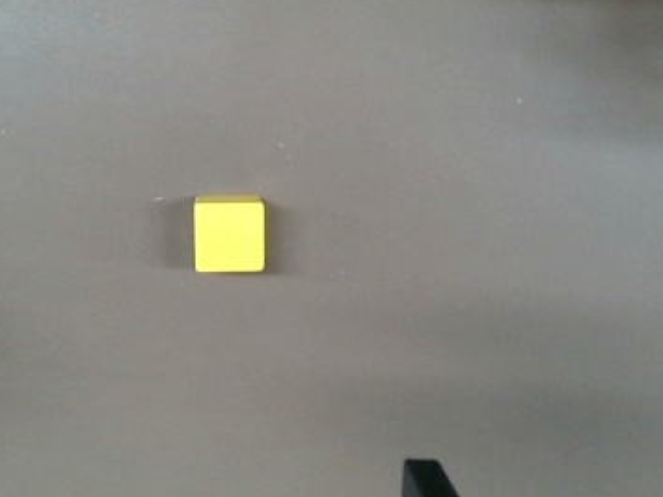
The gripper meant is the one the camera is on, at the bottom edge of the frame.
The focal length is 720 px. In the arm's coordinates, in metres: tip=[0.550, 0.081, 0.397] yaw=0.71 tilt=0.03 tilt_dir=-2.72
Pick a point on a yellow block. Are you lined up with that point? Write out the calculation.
Yellow block: pixel (230, 222)
Going straight down, the gripper lands at: (239, 246)
Error right in the image ≈ -0.006 m
Error up in the image ≈ 0.017 m
Image right, in the arm's axes = (cos(yaw), sin(yaw)) = (cos(0.71), sin(0.71)) = (0.758, 0.652)
Image up, in the arm's axes = (-sin(yaw), cos(yaw)) = (-0.652, 0.758)
Move = error right · image right + error up · image up = -0.006 · (0.758, 0.652) + 0.017 · (-0.652, 0.758) = (-0.016, 0.009) m
New position = tip + move = (0.550, 0.081) + (-0.016, 0.009) = (0.534, 0.090) m
Length of the move = √((-0.016)² + 0.009²) = 0.018 m
Lined up (within 0.02 m)? 0.018 < 0.02, so yes
